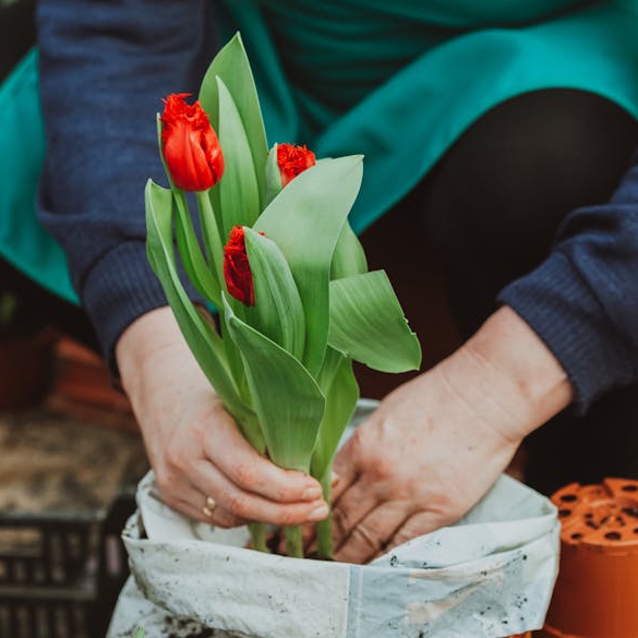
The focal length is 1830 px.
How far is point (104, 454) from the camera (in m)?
2.035
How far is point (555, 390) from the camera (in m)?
1.235
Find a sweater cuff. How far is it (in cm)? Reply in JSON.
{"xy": [572, 327], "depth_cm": 122.6}
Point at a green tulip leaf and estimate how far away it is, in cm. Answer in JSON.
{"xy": [187, 309], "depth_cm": 112.2}
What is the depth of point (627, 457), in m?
1.394
